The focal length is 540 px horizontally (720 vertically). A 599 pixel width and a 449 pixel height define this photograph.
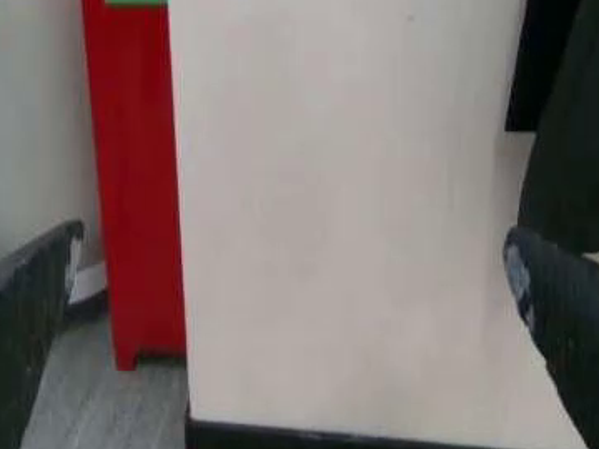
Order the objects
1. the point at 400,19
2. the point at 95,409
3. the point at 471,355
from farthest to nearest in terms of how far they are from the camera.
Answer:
the point at 95,409 > the point at 471,355 > the point at 400,19

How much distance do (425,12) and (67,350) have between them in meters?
0.773

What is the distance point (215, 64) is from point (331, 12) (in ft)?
0.465

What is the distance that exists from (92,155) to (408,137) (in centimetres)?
55.7

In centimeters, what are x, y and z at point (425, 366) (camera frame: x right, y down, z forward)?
(16.7, 14.4, 74.4)

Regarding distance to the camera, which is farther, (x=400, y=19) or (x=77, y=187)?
(x=77, y=187)

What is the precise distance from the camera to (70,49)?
2.763 ft

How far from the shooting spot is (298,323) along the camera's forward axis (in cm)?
73.3

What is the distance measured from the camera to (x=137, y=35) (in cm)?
76.7

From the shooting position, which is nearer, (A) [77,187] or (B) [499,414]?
(B) [499,414]

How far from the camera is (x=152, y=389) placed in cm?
91.2

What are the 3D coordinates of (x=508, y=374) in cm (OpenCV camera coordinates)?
(27.5, 15.0, 74.0)

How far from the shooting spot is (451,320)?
0.720 metres

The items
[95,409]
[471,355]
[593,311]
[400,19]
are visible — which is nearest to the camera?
[593,311]

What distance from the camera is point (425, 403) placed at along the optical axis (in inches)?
29.97

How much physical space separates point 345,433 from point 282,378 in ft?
0.372

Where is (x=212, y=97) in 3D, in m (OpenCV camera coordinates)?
(-0.107, -0.115, 0.647)

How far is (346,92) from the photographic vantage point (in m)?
0.637

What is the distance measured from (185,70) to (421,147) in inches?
11.36

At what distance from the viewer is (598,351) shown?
10.5cm

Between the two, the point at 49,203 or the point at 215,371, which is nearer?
the point at 215,371

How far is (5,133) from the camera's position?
0.843m

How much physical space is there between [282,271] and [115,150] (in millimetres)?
310
